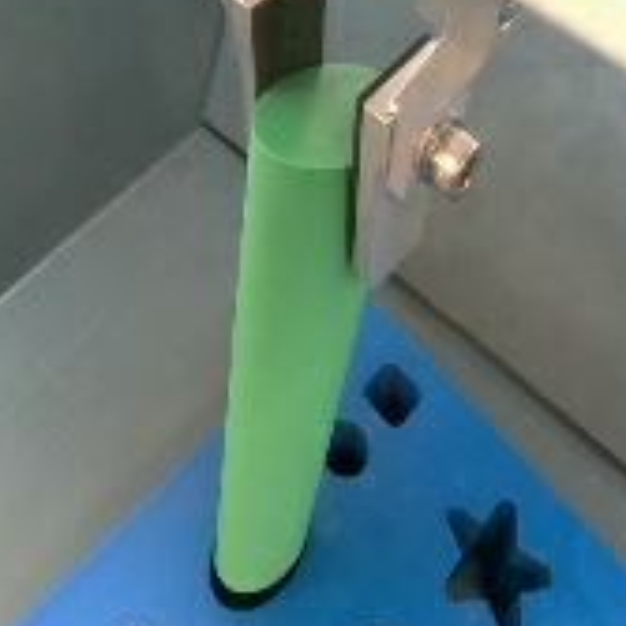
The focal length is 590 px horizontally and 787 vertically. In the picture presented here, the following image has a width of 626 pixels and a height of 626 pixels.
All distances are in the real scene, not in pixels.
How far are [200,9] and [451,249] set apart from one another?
21.6 centimetres

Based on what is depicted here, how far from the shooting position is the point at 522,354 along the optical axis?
13.43 inches

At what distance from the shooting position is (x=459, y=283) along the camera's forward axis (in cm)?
35.6

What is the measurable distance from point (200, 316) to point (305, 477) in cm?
18.2

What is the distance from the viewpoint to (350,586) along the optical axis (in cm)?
23.5

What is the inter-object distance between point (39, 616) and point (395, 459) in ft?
0.499

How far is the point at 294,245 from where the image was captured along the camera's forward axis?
0.434ft

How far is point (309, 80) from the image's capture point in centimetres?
14.3

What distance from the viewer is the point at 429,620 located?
231 mm

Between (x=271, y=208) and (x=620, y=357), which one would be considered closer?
(x=271, y=208)

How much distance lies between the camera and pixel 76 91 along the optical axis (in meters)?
0.353

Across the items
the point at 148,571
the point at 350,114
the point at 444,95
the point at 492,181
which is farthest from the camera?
the point at 492,181

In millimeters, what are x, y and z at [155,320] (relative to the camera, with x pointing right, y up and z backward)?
(-95, -3, -351)

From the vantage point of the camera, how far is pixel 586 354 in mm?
326

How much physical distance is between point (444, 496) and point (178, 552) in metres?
0.114

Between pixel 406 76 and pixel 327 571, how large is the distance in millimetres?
168

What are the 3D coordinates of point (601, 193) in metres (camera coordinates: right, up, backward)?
(0.158, 0.049, -0.321)

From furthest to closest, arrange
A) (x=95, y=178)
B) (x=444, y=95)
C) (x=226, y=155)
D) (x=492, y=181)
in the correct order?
(x=226, y=155), (x=95, y=178), (x=492, y=181), (x=444, y=95)

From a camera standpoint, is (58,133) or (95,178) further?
(95,178)

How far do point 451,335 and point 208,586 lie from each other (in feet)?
0.642

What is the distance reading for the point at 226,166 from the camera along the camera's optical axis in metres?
0.419

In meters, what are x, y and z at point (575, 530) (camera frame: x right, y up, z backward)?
(0.113, -0.070, -0.253)

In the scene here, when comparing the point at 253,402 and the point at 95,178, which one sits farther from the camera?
the point at 95,178
